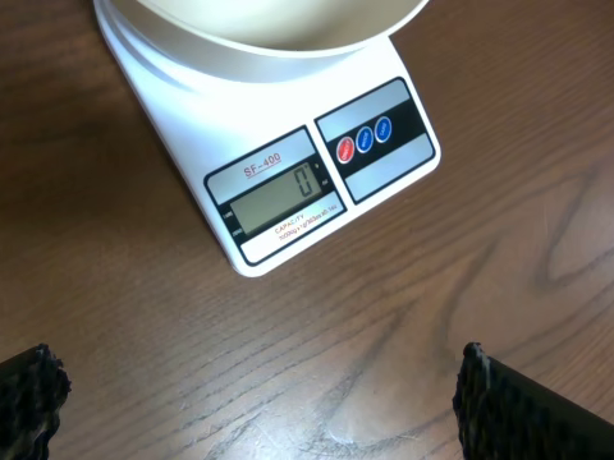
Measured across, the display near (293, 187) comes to 0.7 inches.
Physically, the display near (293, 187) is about 2.0 inches in length.
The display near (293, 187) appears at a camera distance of 9.1 inches.
